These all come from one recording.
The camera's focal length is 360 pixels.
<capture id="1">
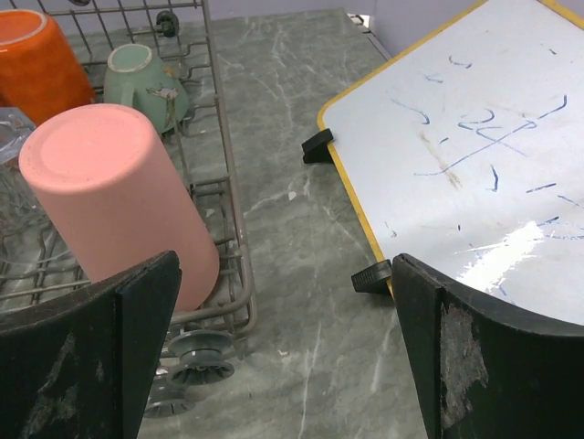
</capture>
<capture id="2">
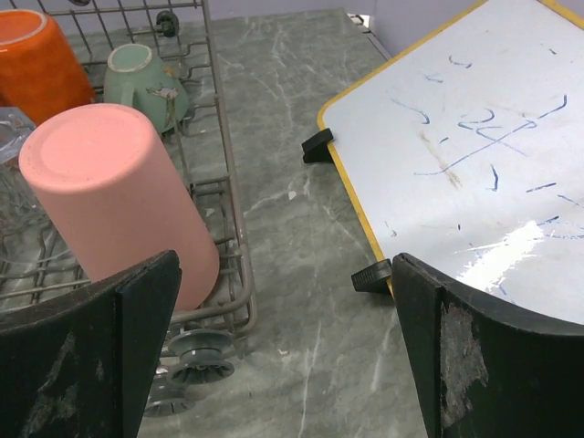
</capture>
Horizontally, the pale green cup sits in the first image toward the left.
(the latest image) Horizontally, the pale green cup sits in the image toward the left.
